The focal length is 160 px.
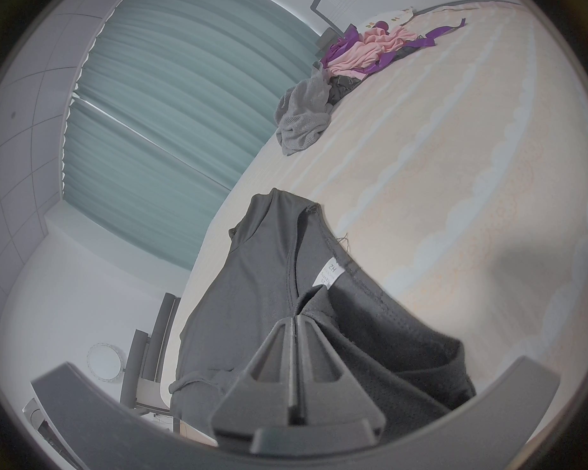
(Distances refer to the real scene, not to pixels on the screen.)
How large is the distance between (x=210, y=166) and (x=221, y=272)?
58.40 inches

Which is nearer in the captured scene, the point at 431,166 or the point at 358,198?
the point at 431,166

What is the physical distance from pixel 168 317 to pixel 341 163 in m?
2.457

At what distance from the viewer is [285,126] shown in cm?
30.8

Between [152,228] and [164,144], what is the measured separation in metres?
1.154

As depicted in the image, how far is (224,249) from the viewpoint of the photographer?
0.485 m

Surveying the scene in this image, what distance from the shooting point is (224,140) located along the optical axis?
1.324 meters

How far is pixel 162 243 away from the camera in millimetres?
1974

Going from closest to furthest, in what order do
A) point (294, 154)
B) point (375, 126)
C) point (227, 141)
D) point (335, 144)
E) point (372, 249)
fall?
point (372, 249) → point (375, 126) → point (335, 144) → point (294, 154) → point (227, 141)

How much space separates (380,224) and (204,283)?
0.597 metres

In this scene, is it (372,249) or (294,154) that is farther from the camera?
(294,154)

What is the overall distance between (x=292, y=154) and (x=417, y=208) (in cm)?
35.0

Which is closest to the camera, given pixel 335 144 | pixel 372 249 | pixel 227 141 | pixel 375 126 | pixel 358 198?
pixel 372 249

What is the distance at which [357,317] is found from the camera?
9.6 cm

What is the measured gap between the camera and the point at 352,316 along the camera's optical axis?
0.099 metres

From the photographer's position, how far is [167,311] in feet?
5.475

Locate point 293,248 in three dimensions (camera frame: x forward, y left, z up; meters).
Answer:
(0.184, 0.000, -0.015)

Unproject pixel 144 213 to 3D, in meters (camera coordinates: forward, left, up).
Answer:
(1.631, 1.902, 0.273)

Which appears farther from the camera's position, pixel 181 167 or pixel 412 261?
pixel 181 167

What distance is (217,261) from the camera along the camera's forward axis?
497 millimetres

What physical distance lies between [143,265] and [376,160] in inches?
110.54

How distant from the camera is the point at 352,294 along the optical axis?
108 millimetres

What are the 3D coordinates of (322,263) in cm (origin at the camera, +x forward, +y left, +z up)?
(14.6, -2.6, -2.5)
